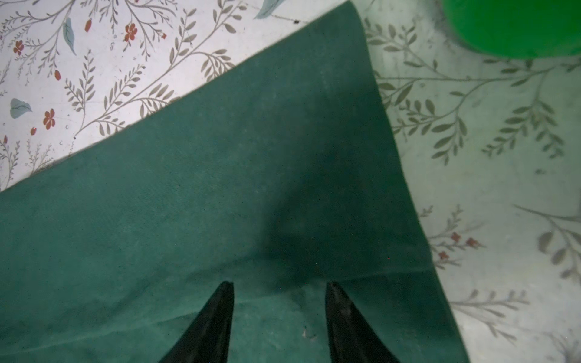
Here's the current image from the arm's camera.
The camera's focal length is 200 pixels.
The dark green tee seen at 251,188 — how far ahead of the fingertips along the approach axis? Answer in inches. 1.8
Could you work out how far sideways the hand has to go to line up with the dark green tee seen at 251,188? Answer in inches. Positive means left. 0.6
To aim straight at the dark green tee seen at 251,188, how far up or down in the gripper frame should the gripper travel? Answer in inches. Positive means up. 1.0
